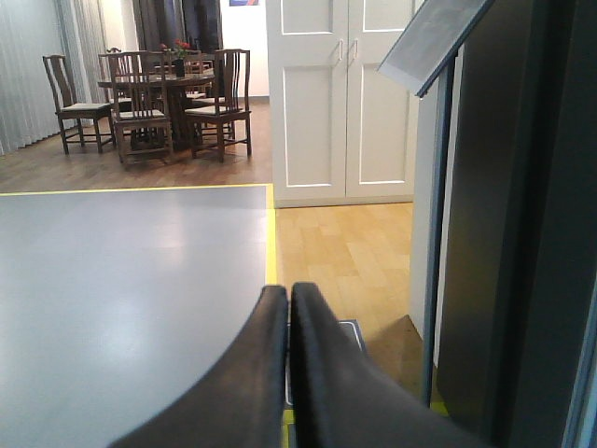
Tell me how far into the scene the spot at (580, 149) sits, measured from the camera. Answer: 0.28 meters
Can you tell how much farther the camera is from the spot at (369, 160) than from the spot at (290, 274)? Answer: 0.88 meters
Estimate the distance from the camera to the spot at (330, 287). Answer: 2.11 meters
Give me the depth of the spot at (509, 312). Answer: 0.35 meters
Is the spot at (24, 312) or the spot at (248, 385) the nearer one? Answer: The spot at (248, 385)
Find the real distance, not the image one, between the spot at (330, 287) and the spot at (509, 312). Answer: 1.79 meters
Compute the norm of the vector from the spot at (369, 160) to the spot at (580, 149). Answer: 2.87 meters
